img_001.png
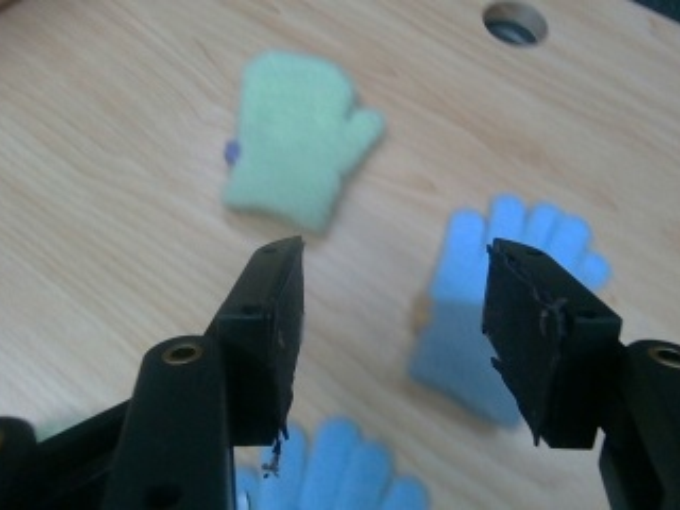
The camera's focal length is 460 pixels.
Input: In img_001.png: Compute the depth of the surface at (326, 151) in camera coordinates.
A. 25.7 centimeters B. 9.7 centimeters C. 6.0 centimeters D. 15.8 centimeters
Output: A
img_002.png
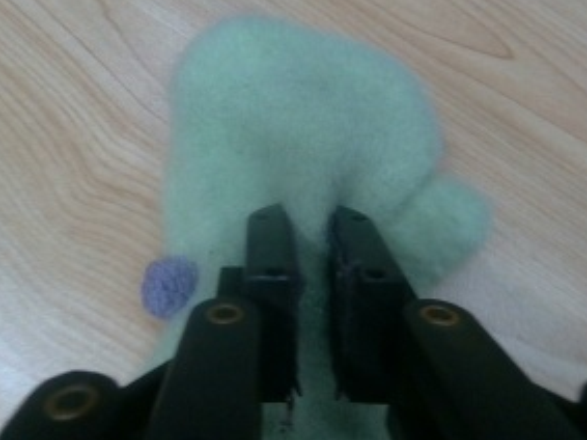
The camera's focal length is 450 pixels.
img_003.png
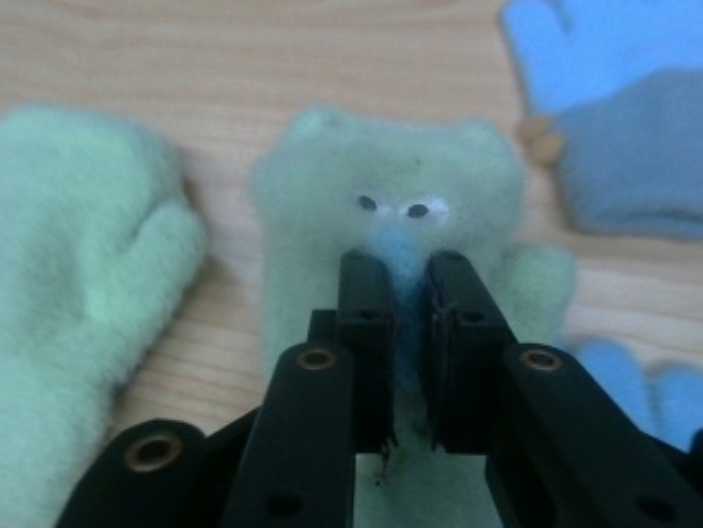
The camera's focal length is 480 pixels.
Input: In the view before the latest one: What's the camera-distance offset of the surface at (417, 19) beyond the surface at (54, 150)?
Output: 2.3 centimeters
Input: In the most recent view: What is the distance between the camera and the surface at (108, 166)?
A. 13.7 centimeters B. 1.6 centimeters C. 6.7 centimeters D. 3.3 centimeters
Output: A
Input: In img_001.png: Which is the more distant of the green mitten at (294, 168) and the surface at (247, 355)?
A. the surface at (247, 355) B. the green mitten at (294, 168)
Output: B
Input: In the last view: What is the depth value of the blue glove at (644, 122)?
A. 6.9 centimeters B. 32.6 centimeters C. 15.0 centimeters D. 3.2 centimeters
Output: C
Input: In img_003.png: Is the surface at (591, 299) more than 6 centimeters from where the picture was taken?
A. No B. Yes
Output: B
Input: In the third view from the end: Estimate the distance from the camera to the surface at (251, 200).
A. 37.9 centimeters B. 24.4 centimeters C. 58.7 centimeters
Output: B
